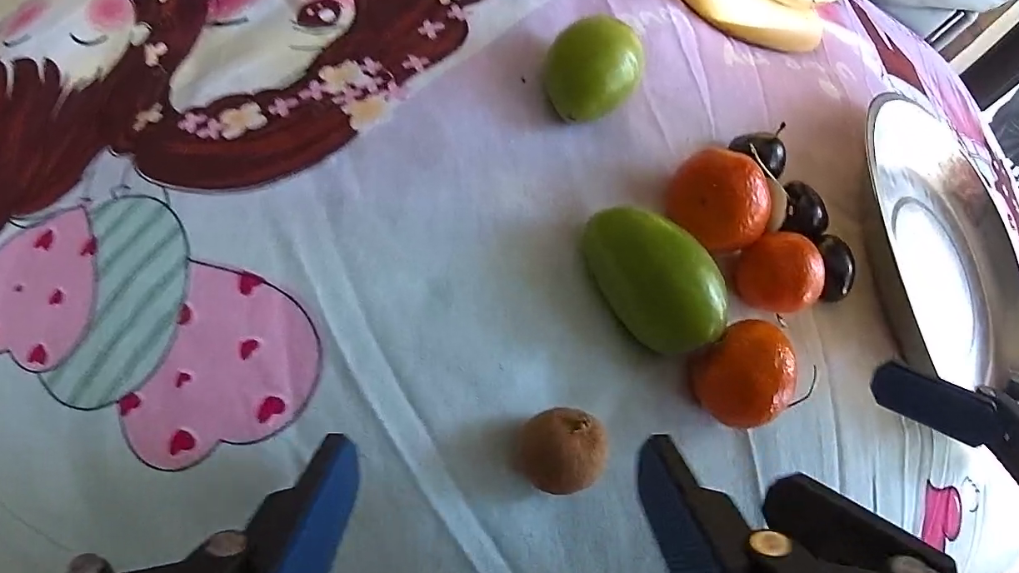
Camera-to-small brown fruit located at (562, 450) range?
approx. 0.133 m
The small brown fruit located at (562, 450) — how wide is it in reality?
approx. 0.026 m
